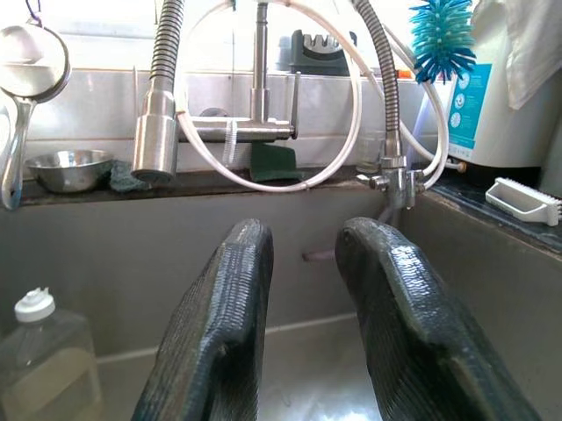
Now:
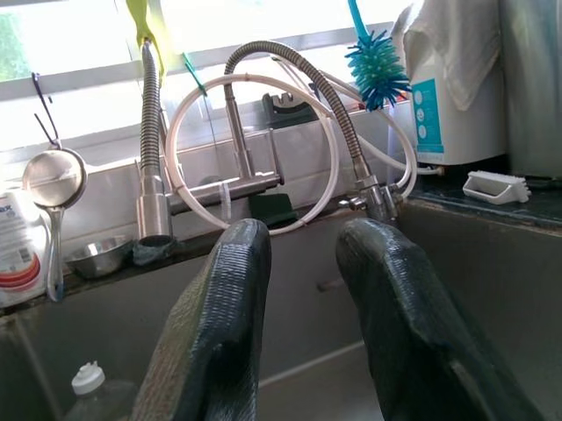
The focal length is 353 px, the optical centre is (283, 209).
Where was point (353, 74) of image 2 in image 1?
[414, 32]
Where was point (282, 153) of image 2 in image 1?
[301, 104]
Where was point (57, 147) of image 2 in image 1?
[38, 24]
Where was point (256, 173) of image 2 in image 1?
[269, 118]
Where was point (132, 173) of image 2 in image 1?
[126, 80]
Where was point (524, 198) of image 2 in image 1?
[554, 222]
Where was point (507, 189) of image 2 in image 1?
[540, 208]
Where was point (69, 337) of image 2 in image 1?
[20, 251]
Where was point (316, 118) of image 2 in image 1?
[346, 74]
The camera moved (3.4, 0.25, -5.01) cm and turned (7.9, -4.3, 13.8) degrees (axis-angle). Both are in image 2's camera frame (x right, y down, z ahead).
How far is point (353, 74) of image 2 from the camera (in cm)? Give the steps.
In image 1: (414, 32)
Lens distortion: small
Corrected for the turn = (414, 32) rotated by (-7.9, 4.3, -13.8) degrees = (396, 58)
Shift in x = 396 - 353 = 43 px
Pixels from centre = 396 - 283 = 113 px
Depth = (focal length * move right - pixels from centre * move ahead) / shift = (353 * 3.4 - 113 * (-5.01)) / 43 = (1200.2 - (-566.13)) / 43 = 1766.33 / 43 = 41.1 cm
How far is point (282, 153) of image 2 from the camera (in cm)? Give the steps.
In image 1: (301, 104)
Lens distortion: small
Corrected for the turn = (301, 104) rotated by (-7.9, 4.3, -13.8) degrees = (307, 150)
Shift in x = 307 - 282 = 25 px
Pixels from centre = 307 - 283 = 24 px
Depth = (focal length * move right - pixels from centre * move ahead) / shift = (353 * 3.4 - 24 * (-5.01)) / 25 = (1200.2 - (-120.24)) / 25 = 1320.44 / 25 = 52.8 cm
